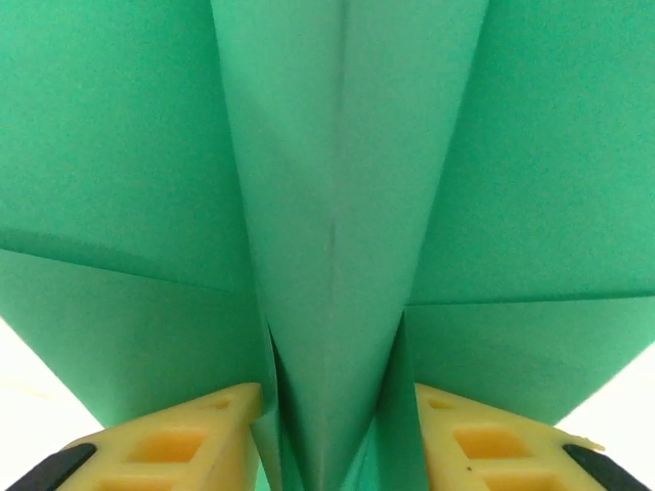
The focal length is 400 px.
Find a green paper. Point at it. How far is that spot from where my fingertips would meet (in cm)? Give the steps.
Where the fingertips would meet: at (330, 401), depth ≈ 9.3 cm
Green paper: at (139, 347), depth ≈ 8.1 cm
Forward = object depth - fingertip depth = 8.1 - 9.3 = -1.2 cm
Right of the fingertips ≈ -3.9 cm
Down from the fingertips ≈ -1.5 cm
Straight-line distance = √(forward² + right² + down²) = √((-1.2)² + (-3.9)² + (-1.5)²) = 4.3 cm
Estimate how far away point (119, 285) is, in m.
0.075
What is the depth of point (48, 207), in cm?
6.8
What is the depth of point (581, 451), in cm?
6.1
